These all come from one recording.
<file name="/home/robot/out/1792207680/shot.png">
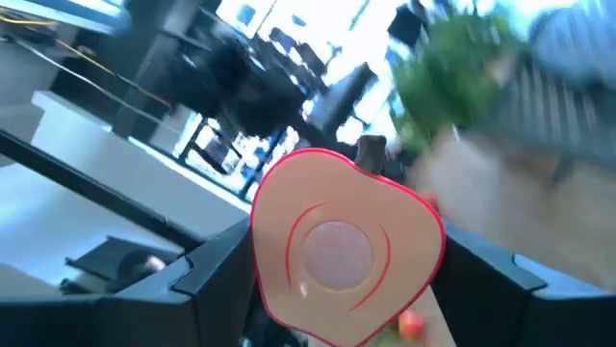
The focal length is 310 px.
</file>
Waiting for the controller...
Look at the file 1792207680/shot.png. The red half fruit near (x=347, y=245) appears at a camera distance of 0.1 m.
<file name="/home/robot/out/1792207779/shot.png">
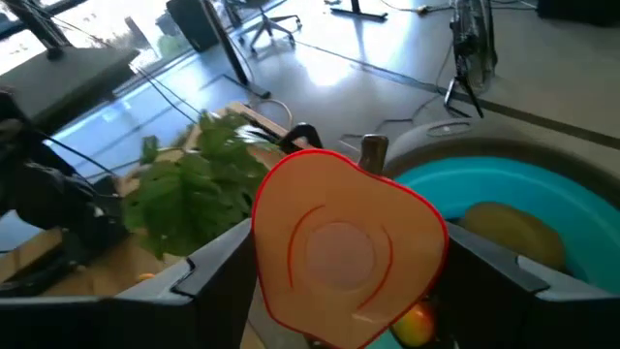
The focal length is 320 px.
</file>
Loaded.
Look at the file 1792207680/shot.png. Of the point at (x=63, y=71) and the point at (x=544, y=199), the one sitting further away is the point at (x=63, y=71).
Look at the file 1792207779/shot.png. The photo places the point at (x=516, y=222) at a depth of 0.2 m.
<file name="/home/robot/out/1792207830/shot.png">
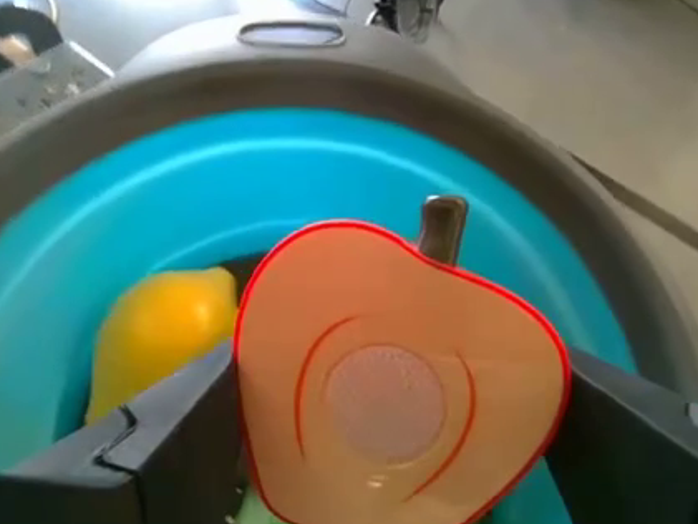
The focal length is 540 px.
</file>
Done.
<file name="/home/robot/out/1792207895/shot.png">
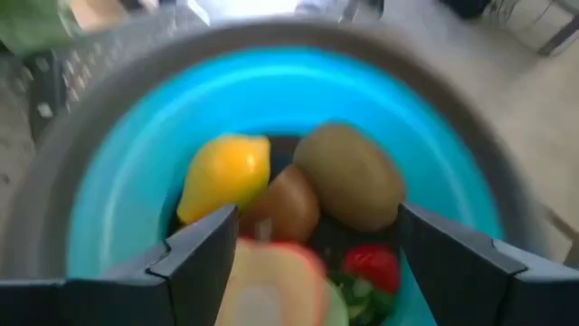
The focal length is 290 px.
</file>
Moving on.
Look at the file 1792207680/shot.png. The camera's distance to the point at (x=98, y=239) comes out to 2.9 m.
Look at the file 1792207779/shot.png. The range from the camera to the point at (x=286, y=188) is 0.1 m.
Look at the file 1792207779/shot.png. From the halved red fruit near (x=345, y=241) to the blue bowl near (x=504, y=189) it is 0.2 m.
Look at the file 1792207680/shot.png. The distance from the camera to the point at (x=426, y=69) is 0.4 m.
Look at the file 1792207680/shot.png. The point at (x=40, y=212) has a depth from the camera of 2.8 m.
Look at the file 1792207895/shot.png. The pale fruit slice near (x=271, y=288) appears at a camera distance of 0.1 m.
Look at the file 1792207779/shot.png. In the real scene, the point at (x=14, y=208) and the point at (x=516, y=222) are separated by 0.7 m, point to point.
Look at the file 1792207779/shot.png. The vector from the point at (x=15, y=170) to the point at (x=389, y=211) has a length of 0.6 m.
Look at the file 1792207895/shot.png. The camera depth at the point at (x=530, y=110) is 1.8 m.
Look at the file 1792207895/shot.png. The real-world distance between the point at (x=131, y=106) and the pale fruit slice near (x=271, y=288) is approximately 0.1 m.
